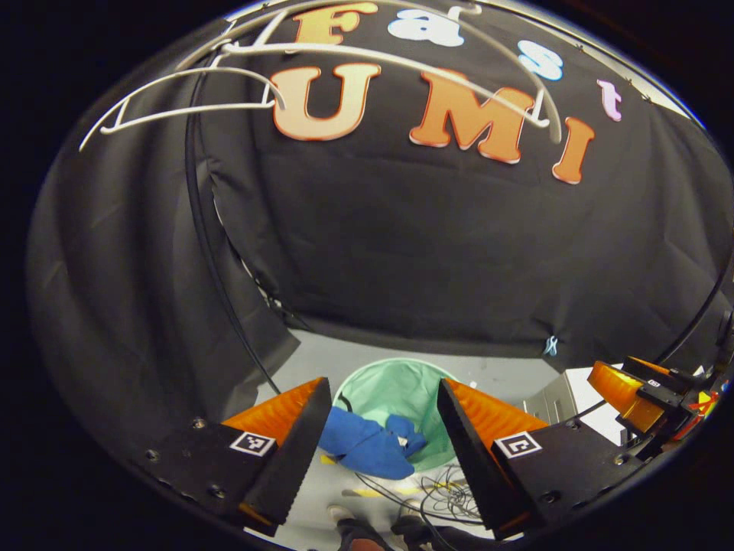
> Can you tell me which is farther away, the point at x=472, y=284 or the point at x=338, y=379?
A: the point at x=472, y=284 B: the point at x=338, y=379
B
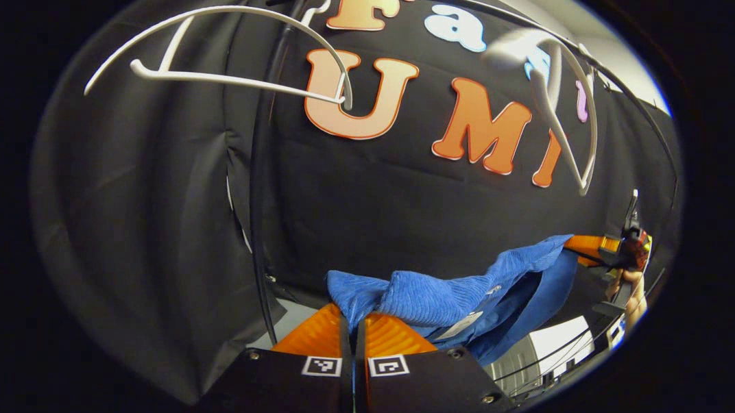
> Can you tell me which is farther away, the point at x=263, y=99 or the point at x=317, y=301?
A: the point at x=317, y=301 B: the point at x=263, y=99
A
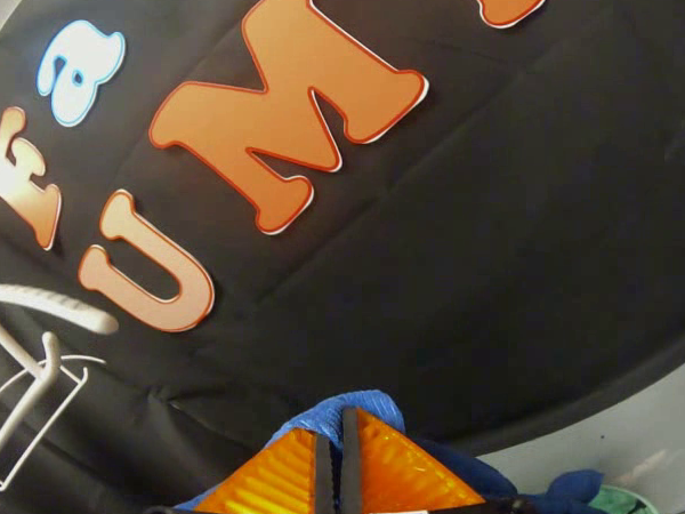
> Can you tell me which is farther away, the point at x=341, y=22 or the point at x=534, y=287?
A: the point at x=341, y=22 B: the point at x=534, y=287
B
